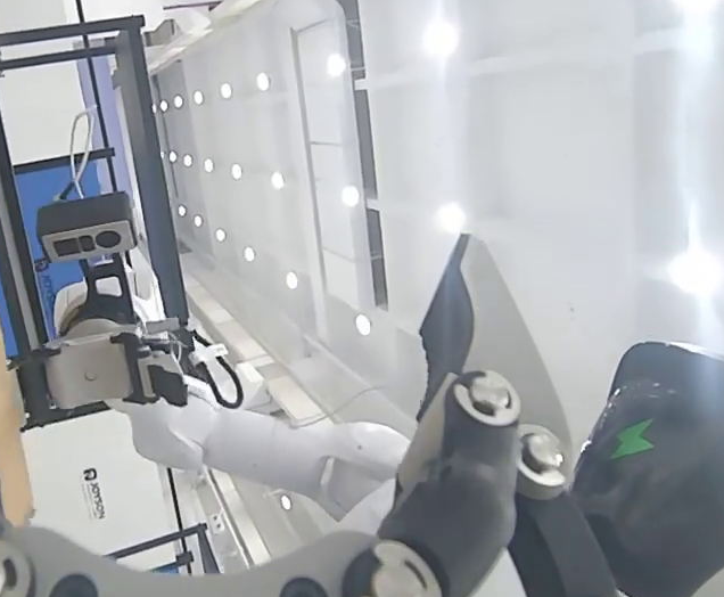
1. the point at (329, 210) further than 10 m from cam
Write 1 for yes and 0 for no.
0
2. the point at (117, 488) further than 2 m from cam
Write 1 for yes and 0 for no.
1
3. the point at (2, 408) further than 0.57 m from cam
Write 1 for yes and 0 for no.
0
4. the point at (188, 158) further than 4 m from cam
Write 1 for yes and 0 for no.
1
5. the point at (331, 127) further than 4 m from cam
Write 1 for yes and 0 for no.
1
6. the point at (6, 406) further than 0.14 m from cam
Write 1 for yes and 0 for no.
1
